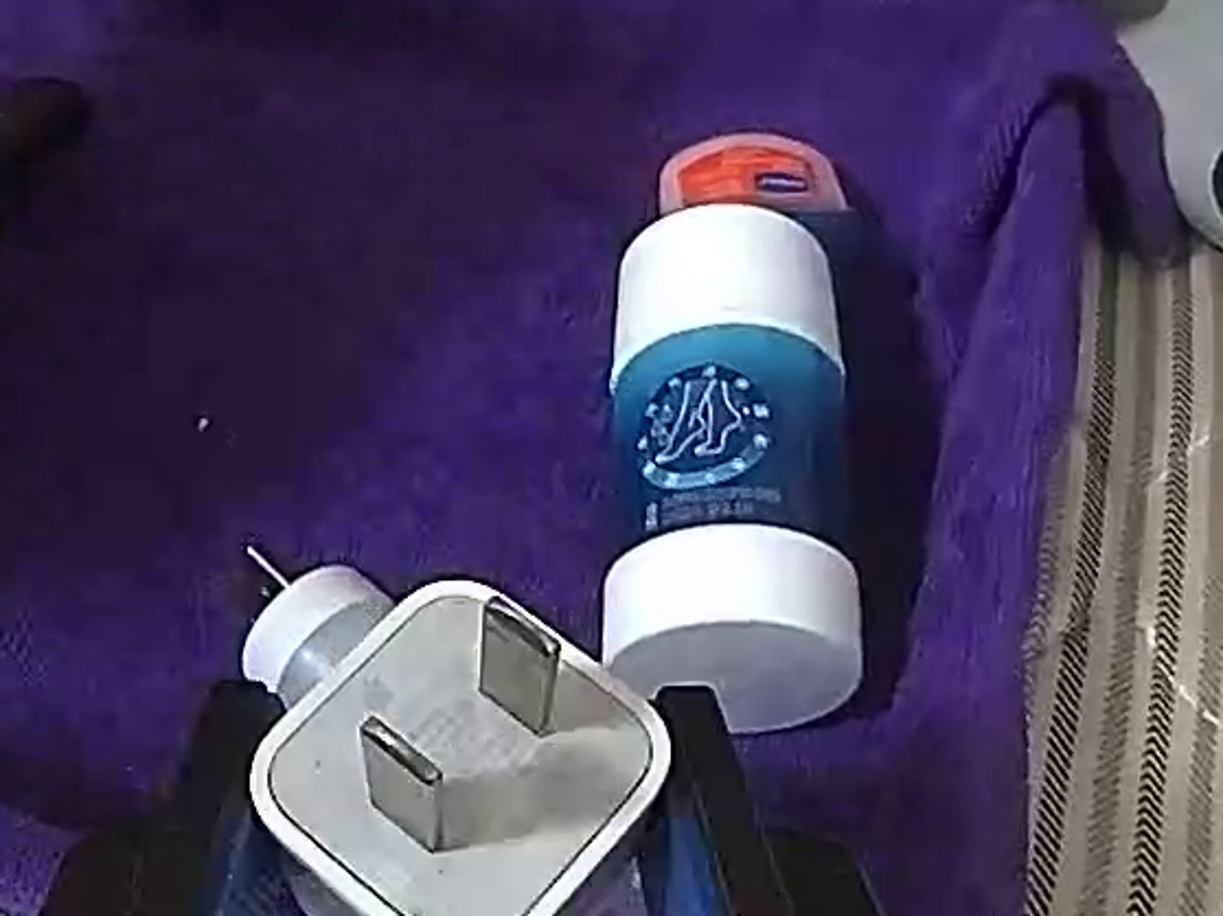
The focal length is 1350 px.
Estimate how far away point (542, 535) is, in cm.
21.6
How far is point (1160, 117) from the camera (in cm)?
22.3
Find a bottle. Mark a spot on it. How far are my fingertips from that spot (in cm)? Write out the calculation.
Where the fingertips would meet: pixel (472, 753), depth ~ 12.9 cm
Bottle: pixel (733, 586), depth ~ 16.7 cm
Ahead = object depth - fingertip depth = 16.7 - 12.9 = 3.8 cm
Right of the fingertips ~ 3.3 cm
Down from the fingertips ~ -1.1 cm
Total distance = sqrt(ahead**2 + right**2 + down**2) = sqrt(3.8**2 + 3.3**2 + (-1.1)**2) = 5.2 cm
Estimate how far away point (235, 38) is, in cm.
30.1
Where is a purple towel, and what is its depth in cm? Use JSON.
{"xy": [305, 307], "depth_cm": 25.2}
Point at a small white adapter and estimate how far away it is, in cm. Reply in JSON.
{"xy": [452, 783], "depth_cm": 10.4}
